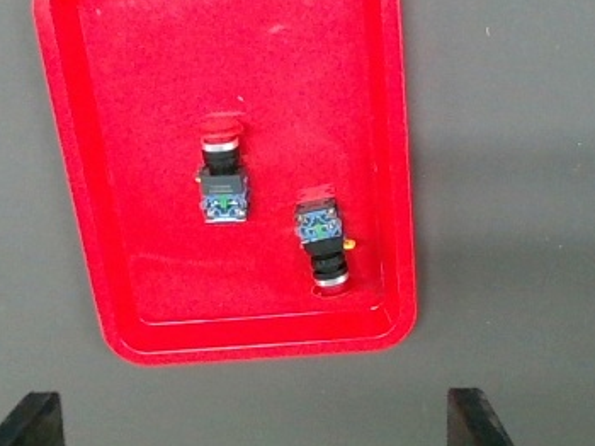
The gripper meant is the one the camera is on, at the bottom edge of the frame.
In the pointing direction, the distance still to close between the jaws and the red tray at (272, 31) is 354 mm.
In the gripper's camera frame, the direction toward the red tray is up.
